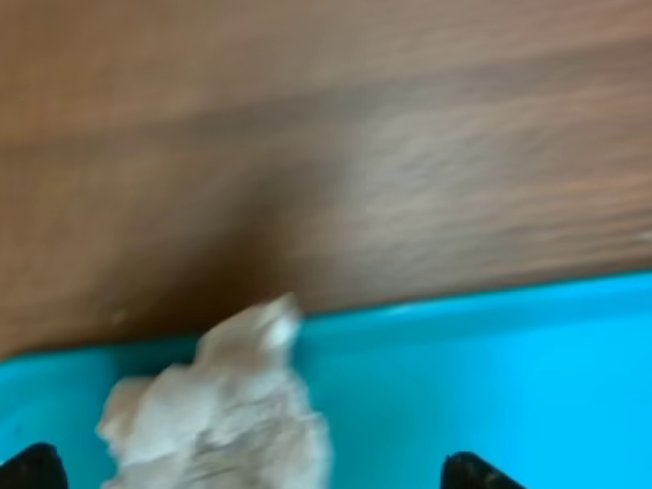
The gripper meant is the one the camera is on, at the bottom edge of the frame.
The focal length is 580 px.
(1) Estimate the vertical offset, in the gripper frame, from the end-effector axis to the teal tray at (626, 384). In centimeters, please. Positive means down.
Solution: 3
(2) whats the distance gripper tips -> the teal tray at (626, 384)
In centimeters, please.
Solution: 13
